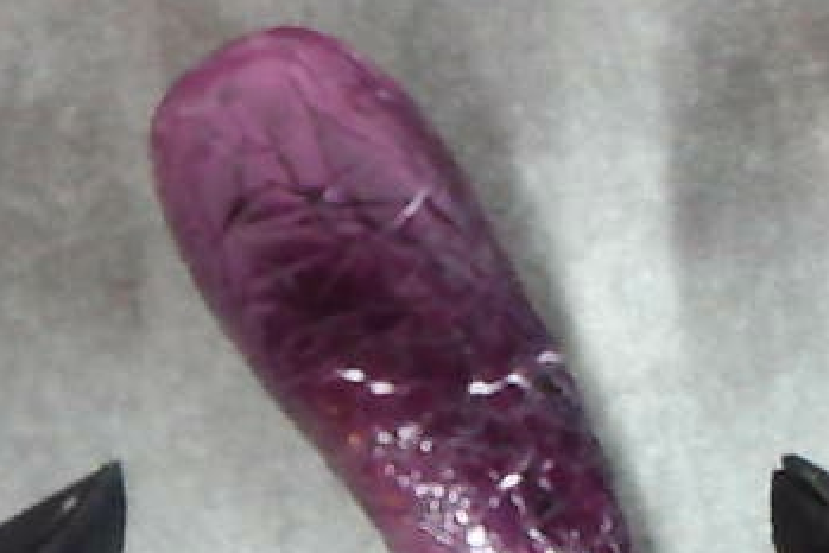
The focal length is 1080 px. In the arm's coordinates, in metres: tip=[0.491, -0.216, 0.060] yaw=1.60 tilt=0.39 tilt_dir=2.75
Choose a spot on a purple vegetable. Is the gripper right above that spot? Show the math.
Purple vegetable: at (421, 423)
Going straight down, the gripper lands at: (437, 482)
Error right in the picture ≈ -0.002 m
Error up in the picture ≈ 0.008 m
Picture right, in the arm's axes = (cos(yaw), sin(yaw)) = (cos(1.60), sin(1.60)) = (-0.029, 1.000)
Picture up, in the arm's axes = (-sin(yaw), cos(yaw)) = (-1.000, -0.029)
Move = error right × picture right + error up × picture up = -0.002 × (-0.029, 1.000) + 0.008 × (-1.000, -0.029) = (-0.008, -0.002) m
Goal = tip + move = (0.491, -0.216) + (-0.008, -0.002) = (0.483, -0.218) m
Length of the move = √((-0.008)² + (-0.002)²) = 0.008 m
Lined up (within 0.02 m)? 0.008 < 0.02, so yes
